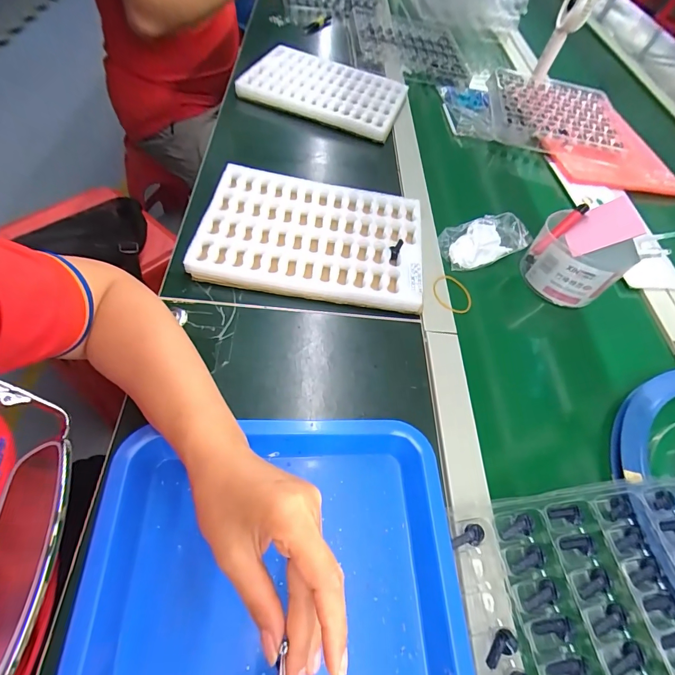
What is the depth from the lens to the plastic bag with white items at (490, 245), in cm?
53.4
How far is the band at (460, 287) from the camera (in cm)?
48.8
